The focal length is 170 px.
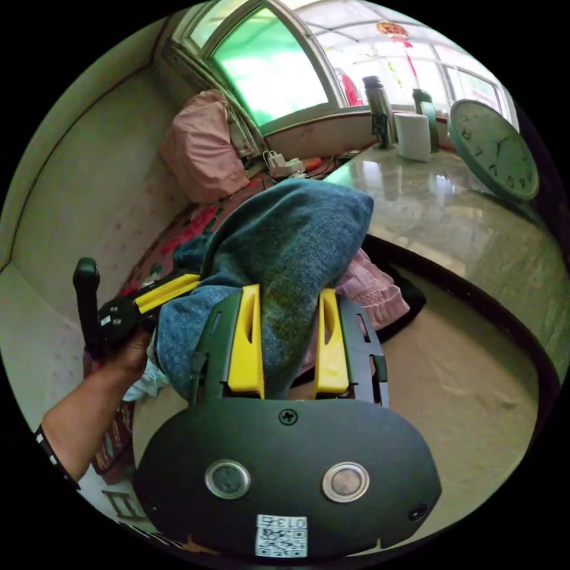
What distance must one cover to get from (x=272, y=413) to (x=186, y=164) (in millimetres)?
1670

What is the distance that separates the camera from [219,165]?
101.0 centimetres

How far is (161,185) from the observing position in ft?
4.706

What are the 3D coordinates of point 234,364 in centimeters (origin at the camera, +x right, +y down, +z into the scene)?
(-2.3, 3.3, 6.7)

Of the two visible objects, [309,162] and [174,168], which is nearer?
[309,162]

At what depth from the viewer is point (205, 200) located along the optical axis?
1.316 meters

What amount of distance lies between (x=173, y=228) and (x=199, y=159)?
90.0 cm

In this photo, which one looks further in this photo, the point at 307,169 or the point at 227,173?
the point at 227,173

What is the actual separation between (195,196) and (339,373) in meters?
1.929

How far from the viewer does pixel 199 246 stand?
57.3 cm

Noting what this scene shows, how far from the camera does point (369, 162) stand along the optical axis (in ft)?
1.390

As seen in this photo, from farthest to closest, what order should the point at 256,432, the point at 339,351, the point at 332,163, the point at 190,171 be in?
1. the point at 190,171
2. the point at 332,163
3. the point at 339,351
4. the point at 256,432

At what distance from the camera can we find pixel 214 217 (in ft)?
3.441

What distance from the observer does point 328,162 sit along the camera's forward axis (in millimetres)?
744

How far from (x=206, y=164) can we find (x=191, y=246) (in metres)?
0.908

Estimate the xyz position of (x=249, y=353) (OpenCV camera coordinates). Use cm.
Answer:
(-1.7, 2.9, 7.2)

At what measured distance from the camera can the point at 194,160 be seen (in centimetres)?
91.1

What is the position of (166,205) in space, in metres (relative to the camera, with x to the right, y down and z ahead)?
(-1.498, -1.069, 1.605)

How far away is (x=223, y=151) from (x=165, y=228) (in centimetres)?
133.4

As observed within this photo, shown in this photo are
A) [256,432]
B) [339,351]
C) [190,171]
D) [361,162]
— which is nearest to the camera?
[256,432]

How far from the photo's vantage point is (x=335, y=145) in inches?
28.71

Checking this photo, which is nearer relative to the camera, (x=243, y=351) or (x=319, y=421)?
(x=319, y=421)
